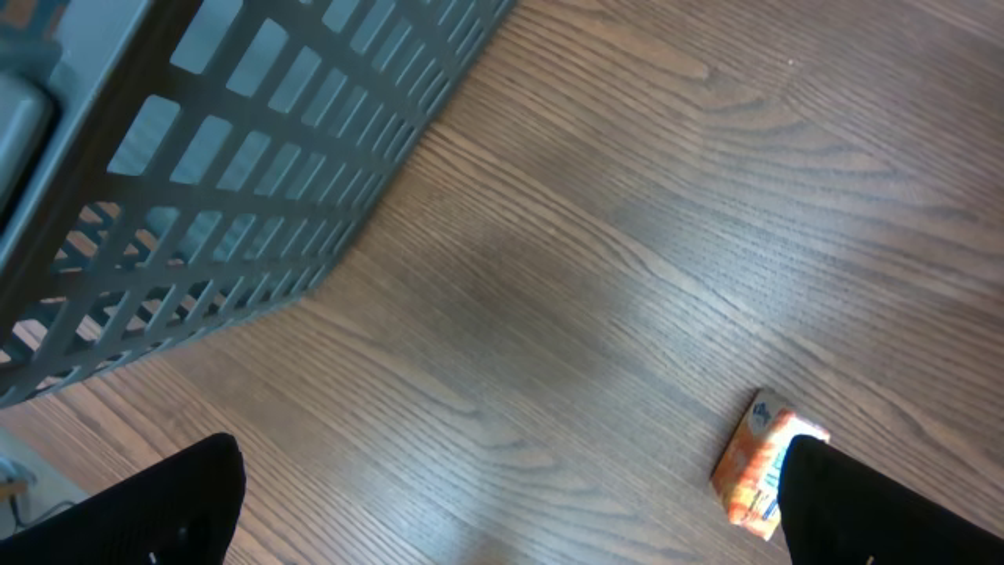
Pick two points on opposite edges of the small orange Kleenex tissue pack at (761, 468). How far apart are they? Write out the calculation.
Actual size: about 7.5 cm
Edges: (730, 522), (795, 412)
Size in pixels = sqrt((795 - 730)^2 + (522 - 412)^2) = 128 px
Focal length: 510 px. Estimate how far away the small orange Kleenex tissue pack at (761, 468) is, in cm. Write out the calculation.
Distance = focal length * actual size / size in pixels = 510 * 7.5 / 128 = 29.9 cm
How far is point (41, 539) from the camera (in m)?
0.06
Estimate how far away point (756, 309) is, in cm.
33.8
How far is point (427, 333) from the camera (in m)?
0.38
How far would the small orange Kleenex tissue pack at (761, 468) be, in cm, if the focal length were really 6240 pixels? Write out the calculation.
Distance = focal length * actual size / size in pixels = 6240 * 7.5 / 128 = 365.6 cm
